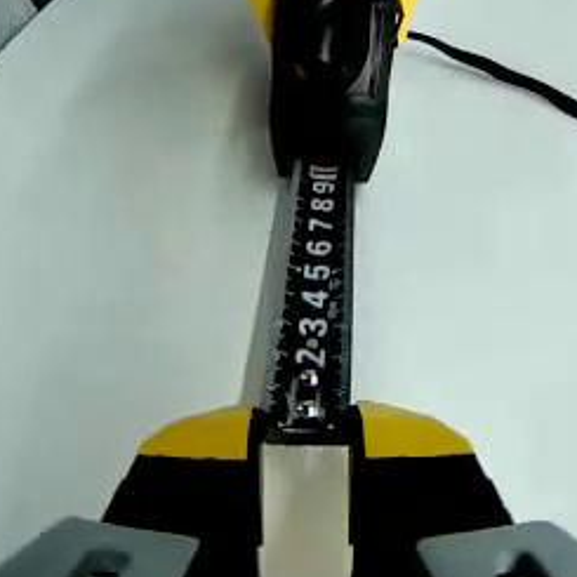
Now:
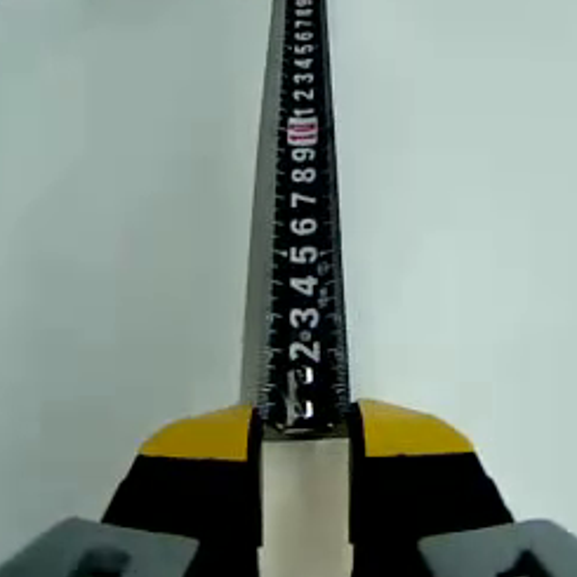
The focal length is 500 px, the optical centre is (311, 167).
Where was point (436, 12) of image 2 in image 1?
[507, 269]
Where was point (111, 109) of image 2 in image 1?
[43, 412]
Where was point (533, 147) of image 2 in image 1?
out of view
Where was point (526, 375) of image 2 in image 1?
out of view
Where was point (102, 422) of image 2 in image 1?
out of view
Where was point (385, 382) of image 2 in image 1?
out of view
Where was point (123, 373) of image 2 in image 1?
out of view
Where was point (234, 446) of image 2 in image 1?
on the gripper
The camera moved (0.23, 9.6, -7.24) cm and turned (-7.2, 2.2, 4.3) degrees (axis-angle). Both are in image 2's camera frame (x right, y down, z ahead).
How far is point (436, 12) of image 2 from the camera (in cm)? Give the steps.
In image 1: (507, 269)
Lens distortion: too large to triangulate
Depth: about 25.9 cm
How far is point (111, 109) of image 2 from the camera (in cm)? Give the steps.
In image 1: (43, 412)
Lens distortion: too large to triangulate
Depth: about 21.1 cm
